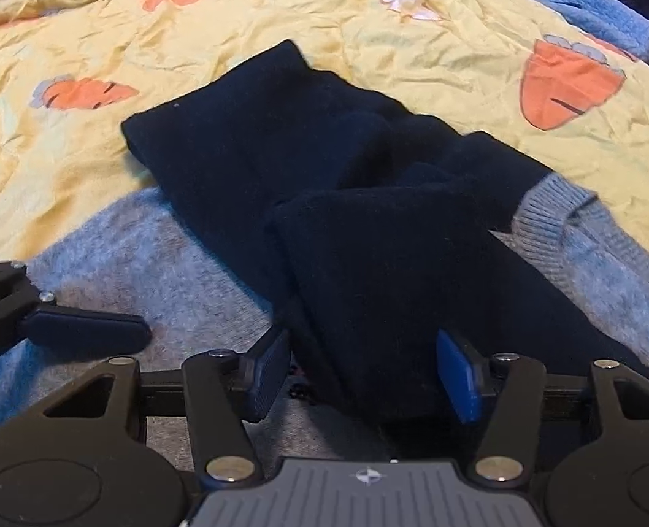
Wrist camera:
> closer one? the surface at (187,30) / the surface at (299,291)
Pretty sure it's the surface at (299,291).
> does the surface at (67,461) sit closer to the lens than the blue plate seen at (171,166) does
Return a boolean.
I can't see the blue plate here.
> please estimate depth for the yellow bed seen at (311,2)
Around 14.9 inches.
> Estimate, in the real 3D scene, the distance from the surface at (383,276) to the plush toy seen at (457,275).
I can't see the plush toy here.
